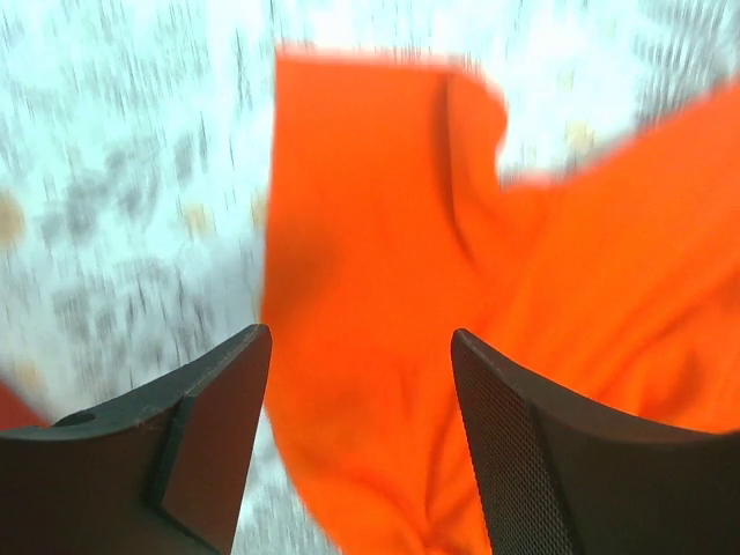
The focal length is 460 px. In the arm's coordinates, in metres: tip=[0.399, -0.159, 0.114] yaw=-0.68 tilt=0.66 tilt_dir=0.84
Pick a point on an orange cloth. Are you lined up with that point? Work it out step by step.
Orange cloth: pixel (599, 278)
Where the gripper would land if lowered straight down: (352, 277)
Offset right in the image ≈ 0.134 m
Offset up in the image ≈ -0.001 m
Image right, in the arm's axes = (cos(yaw), sin(yaw)) = (cos(-0.68), sin(-0.68)) = (0.778, -0.629)
Image up, in the arm's axes = (-sin(yaw), cos(yaw)) = (0.629, 0.778)
Move = offset right × image right + offset up × image up = 0.134 × (0.778, -0.629) + (-0.001) × (0.629, 0.778) = (0.104, -0.085) m
Goal = tip + move = (0.399, -0.159) + (0.104, -0.085) = (0.503, -0.244) m
Length of the move = √(0.104² + (-0.085)²) = 0.134 m
Lined up (within 0.02 m)? 0.134 ≥ 0.02, so no
